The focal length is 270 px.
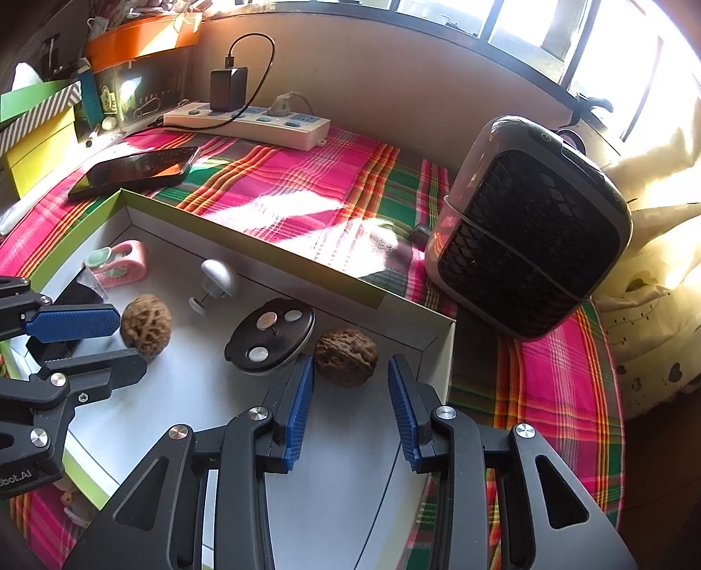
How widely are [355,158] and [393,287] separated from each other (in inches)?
7.89

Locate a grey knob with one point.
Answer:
[217, 276]

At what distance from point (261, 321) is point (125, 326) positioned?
0.070m

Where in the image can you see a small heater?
(526, 250)

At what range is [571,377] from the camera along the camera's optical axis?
169mm

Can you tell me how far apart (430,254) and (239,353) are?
0.433 ft

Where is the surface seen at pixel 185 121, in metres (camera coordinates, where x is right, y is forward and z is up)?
(-0.230, 0.272, 0.245)

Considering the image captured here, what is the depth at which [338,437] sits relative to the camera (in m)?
0.114

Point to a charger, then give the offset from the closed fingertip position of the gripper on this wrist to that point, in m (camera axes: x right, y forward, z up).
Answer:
(228, 89), offset (-0.158, 0.124, 0.306)

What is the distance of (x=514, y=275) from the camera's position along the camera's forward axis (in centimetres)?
13.9

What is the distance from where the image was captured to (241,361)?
0.361 ft

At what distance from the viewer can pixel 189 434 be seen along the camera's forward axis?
6.3 cm

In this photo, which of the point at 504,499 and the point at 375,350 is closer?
the point at 504,499

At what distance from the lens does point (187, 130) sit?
0.280 m

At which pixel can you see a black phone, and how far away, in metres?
(136, 169), 0.191 metres

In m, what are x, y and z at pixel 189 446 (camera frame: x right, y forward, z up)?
(-0.046, 0.059, -0.044)

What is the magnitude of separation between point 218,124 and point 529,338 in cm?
40.5

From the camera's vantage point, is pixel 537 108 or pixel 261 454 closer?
pixel 261 454

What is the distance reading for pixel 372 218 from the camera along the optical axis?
22.4 centimetres

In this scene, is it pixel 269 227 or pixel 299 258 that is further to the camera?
pixel 269 227

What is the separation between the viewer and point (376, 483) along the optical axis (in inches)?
4.04
